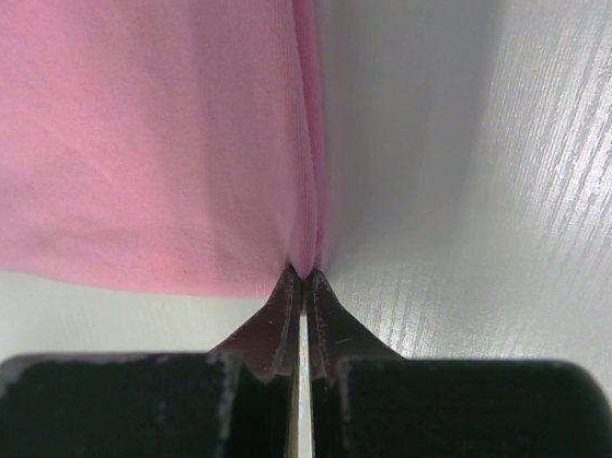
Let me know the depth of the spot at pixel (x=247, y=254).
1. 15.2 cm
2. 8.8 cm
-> 1
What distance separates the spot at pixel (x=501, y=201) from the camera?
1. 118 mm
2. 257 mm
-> 1
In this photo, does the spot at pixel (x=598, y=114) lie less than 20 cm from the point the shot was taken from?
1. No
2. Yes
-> 2
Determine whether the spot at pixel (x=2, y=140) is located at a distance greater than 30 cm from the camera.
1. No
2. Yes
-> 1
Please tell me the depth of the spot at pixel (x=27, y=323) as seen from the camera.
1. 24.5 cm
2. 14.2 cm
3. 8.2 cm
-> 1
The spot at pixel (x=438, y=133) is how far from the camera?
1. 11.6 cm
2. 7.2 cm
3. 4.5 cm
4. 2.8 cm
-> 1
